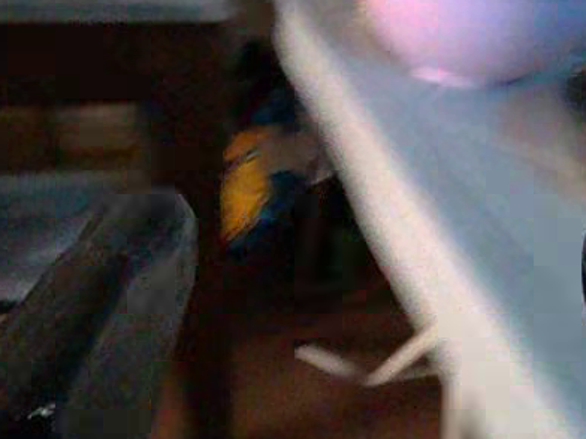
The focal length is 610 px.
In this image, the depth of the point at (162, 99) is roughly 490 mm.
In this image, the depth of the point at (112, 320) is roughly 69 mm.
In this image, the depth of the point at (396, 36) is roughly 328 mm.
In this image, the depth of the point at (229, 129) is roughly 523 mm.
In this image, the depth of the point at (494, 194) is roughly 243 mm.
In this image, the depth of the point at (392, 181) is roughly 264 mm.
